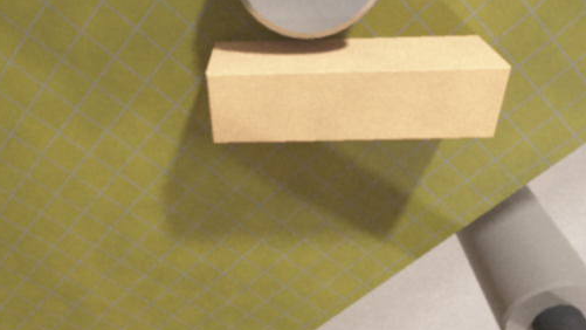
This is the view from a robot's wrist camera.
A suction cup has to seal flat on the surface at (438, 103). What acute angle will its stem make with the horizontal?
90 degrees
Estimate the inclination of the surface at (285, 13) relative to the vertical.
90 degrees
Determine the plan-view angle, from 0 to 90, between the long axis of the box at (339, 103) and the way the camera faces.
87 degrees
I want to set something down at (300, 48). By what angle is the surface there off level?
90 degrees
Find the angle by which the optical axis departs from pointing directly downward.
31 degrees
